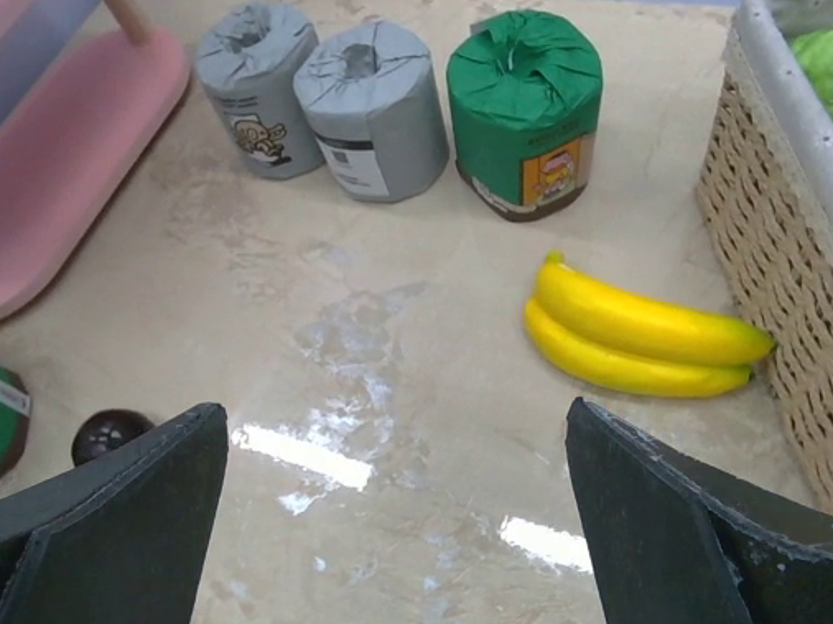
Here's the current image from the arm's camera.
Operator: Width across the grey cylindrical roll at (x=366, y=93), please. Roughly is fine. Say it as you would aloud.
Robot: four inches
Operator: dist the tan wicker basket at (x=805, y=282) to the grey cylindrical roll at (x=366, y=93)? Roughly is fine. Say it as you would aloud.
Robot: thirteen inches
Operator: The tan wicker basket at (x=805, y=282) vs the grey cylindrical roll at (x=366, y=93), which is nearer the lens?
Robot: the tan wicker basket
